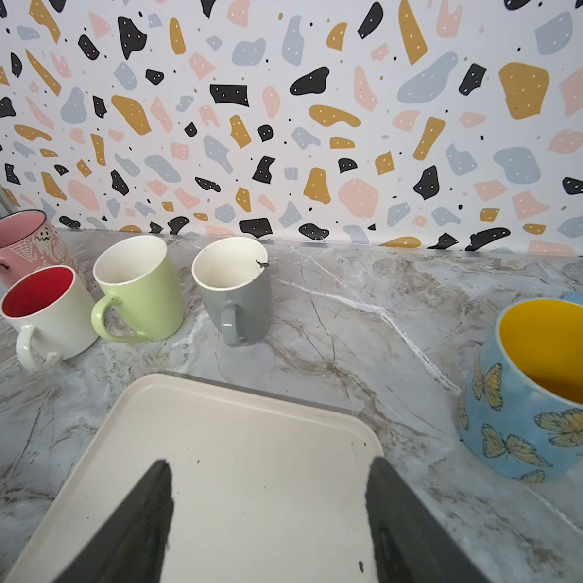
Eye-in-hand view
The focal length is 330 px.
After applying np.flipud to the image, which would appear lower, the grey mug @ (230, 265) or the butterfly mug @ (560, 381)? Answer: the grey mug
If detections are sorted by top-left-origin y in ascending order, which comes first, the pink mug @ (19, 244) or the butterfly mug @ (560, 381)? Answer: the pink mug
Which side should I shove the green mug @ (148, 300) from, left or right, so it slides out of the frame across the closer side edge? Answer: right
To find the pink mug @ (19, 244) in a copy of this photo flipped top-to-bottom, should you look on the right or left? Answer: left
If the pink mug @ (19, 244) rolls and bumps the green mug @ (148, 300), does the green mug @ (148, 300) get pushed right or left as the camera sees it? Answer: right
If the photo were rotated 180 degrees, which side of the grey mug @ (230, 265) would the butterfly mug @ (560, 381) be on, right or left? Answer: left
